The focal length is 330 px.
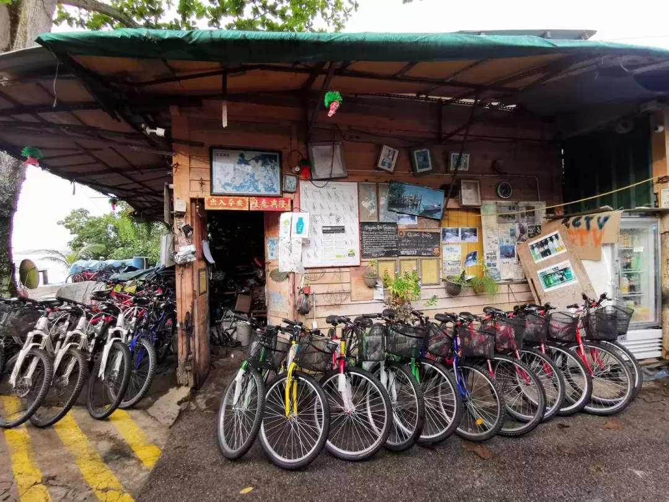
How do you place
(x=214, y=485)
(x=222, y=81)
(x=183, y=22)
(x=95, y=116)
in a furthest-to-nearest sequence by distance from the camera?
(x=183, y=22), (x=95, y=116), (x=222, y=81), (x=214, y=485)

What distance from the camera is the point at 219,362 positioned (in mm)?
5406

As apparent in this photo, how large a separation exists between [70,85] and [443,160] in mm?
5129

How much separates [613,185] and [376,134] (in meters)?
3.98

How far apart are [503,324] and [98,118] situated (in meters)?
5.96

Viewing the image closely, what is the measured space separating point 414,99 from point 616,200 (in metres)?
3.69

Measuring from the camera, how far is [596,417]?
3.69 m

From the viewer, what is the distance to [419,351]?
331 cm

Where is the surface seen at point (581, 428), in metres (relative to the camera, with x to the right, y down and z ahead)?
(2.56, 1.83, 3.46)

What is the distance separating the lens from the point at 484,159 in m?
5.67

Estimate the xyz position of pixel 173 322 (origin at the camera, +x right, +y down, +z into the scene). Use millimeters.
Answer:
(-2759, 1223, 5723)

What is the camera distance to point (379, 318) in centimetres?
363

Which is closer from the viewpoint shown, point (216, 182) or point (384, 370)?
point (384, 370)

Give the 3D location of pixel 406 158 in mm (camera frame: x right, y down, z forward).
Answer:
(1150, -1466, 5332)

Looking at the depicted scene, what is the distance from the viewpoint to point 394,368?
3.35 m

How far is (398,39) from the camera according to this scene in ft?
9.88

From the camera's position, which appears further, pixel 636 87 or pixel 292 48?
pixel 636 87

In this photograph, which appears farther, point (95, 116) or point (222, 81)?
point (95, 116)

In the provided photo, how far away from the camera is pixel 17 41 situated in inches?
213

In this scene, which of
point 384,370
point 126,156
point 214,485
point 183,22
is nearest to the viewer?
point 214,485

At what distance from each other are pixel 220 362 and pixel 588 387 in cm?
494

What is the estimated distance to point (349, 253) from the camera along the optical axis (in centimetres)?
499

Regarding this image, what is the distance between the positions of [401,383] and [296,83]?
12.6 ft
